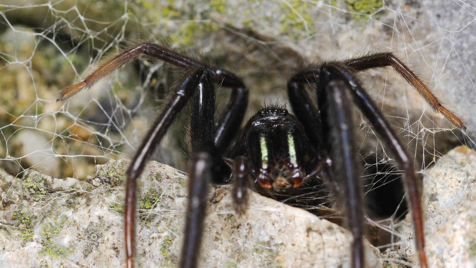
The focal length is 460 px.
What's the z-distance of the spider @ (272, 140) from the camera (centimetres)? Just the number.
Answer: 3.1
